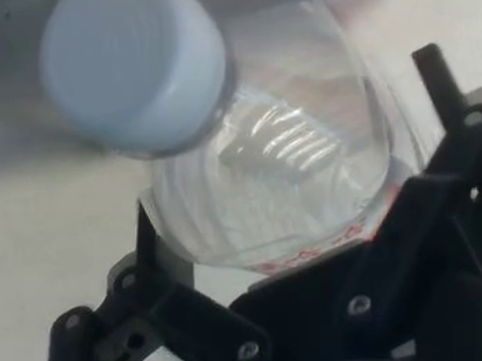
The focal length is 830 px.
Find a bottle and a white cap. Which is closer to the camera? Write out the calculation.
Bottle: pixel (278, 149), depth ≈ 19.5 cm
White cap: pixel (131, 46), depth ≈ 14.5 cm
Comparison: 14.5 < 19.5
Closer: white cap
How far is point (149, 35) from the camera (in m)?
0.144
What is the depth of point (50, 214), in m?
0.298
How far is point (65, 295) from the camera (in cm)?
40.2
